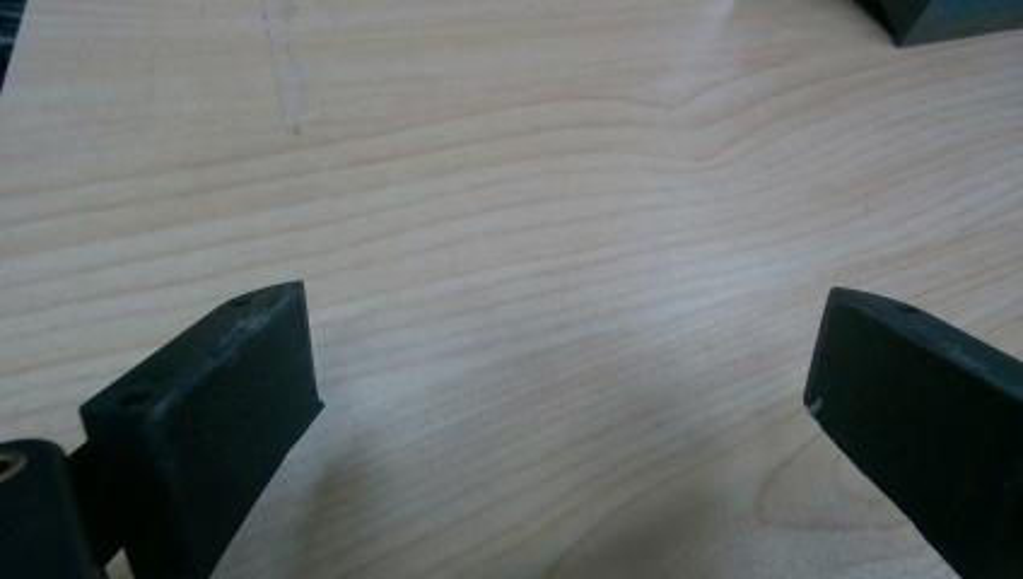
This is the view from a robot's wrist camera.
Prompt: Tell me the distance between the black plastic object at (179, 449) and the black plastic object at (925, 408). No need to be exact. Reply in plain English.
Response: Looks like 11 cm.

